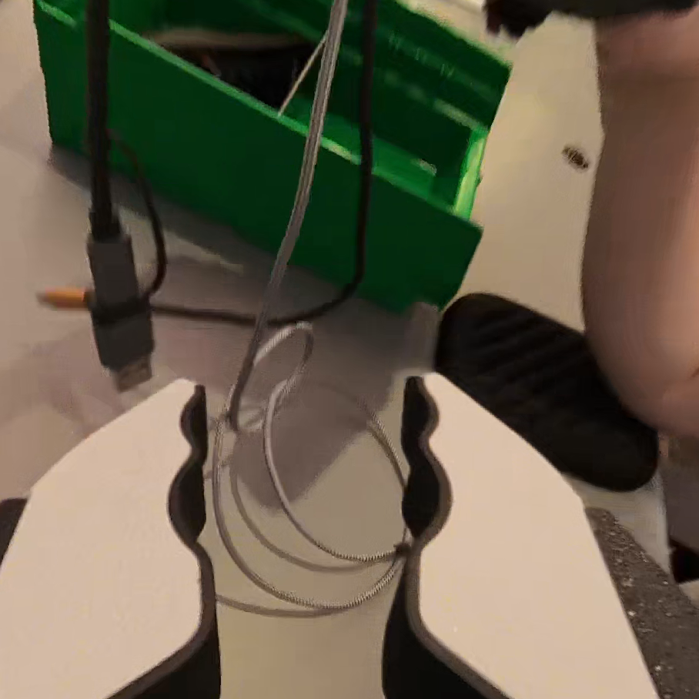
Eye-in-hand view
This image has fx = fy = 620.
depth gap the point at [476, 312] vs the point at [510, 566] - 38.9 cm.
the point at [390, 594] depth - 32.9 cm.
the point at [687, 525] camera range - 61.6 cm.
